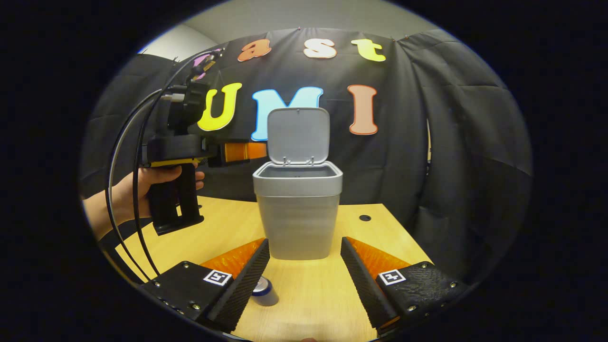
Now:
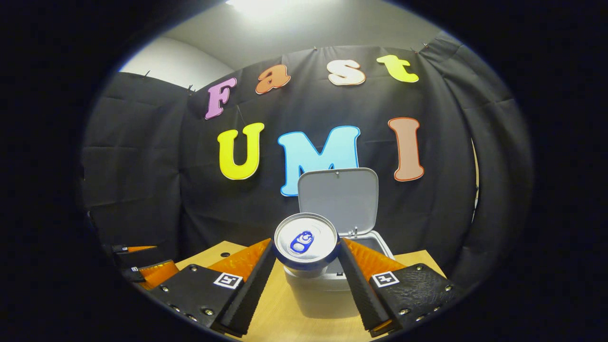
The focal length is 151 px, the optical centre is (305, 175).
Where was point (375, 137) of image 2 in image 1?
[335, 97]
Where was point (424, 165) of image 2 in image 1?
[378, 124]
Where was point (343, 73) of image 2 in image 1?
[317, 48]
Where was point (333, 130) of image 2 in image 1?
[300, 89]
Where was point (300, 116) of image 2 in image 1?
[274, 78]
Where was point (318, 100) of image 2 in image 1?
[291, 67]
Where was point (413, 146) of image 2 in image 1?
[368, 107]
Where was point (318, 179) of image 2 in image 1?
[282, 115]
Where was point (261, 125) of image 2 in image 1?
[239, 85]
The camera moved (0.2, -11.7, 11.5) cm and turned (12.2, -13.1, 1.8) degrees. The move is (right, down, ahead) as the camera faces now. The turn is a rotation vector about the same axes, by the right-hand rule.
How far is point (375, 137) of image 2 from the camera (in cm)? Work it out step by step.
Match in image 1: (335, 97)
Lens distortion: too large to triangulate
Depth by eye: about 52.8 cm
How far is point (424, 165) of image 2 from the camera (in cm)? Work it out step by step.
Match in image 1: (378, 124)
Lens distortion: too large to triangulate
Depth by eye: about 48.3 cm
